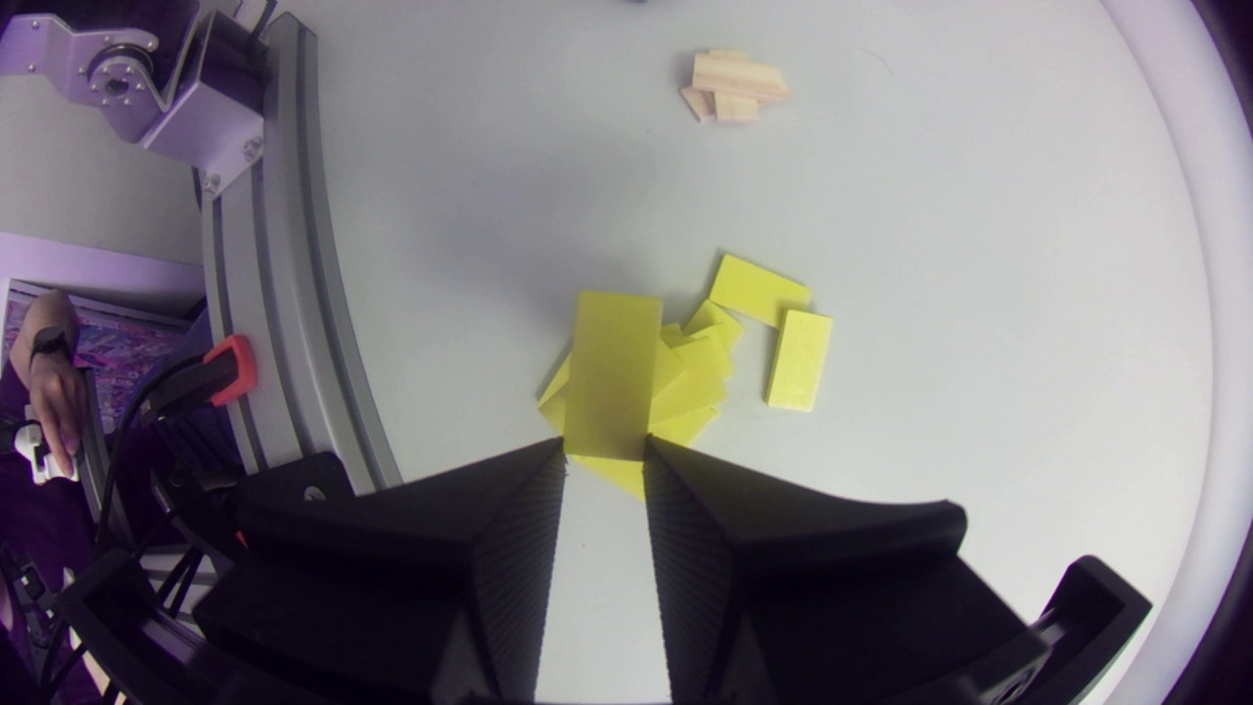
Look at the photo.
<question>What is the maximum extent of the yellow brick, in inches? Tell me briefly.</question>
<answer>About 1.9 in, I think.</answer>
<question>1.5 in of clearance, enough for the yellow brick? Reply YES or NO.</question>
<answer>YES</answer>
